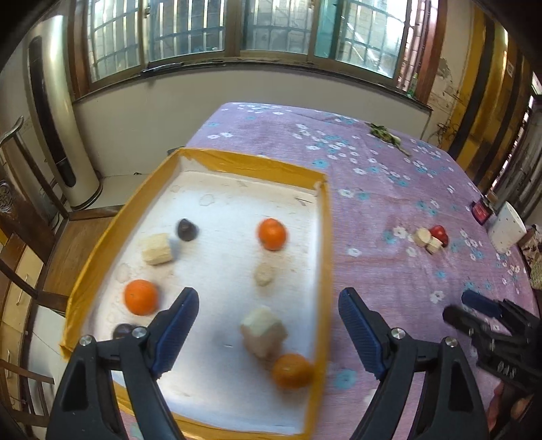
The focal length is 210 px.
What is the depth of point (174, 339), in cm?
7.6
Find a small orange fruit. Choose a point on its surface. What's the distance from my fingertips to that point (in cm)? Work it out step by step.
Where the fingertips would meet: at (267, 287), depth: about 13.1 cm
Small orange fruit: at (271, 231), depth: about 21.6 cm
Ahead = object depth - fingertip depth = 21.6 - 13.1 = 8.5 cm
Right of the fingertips: about 0.5 cm
Down from the fingertips: about -3.7 cm
Straight-line distance = sqrt(ahead^2 + right^2 + down^2) = sqrt(8.5^2 + 0.5^2 + (-3.7)^2) = 9.3 cm
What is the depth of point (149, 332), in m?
0.069
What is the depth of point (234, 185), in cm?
29.7
